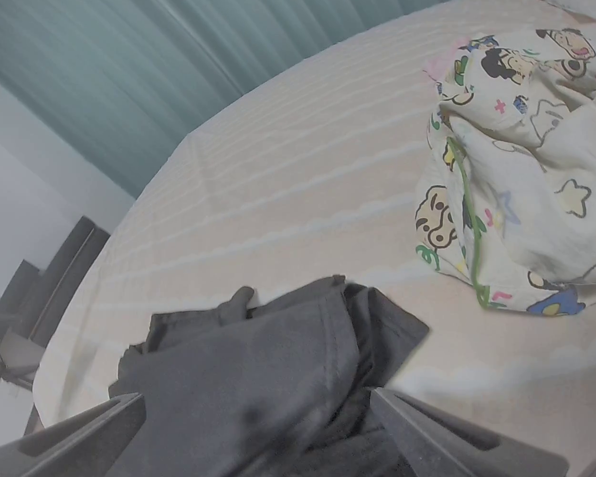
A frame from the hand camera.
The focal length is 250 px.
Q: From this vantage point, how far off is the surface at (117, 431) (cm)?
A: about 5.1 cm
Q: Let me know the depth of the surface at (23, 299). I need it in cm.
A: about 117.2 cm
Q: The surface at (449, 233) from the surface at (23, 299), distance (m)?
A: about 2.514 m
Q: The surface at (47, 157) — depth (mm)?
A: about 1476 mm
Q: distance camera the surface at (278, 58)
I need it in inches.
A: about 48.6 in
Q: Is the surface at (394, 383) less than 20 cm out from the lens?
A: yes
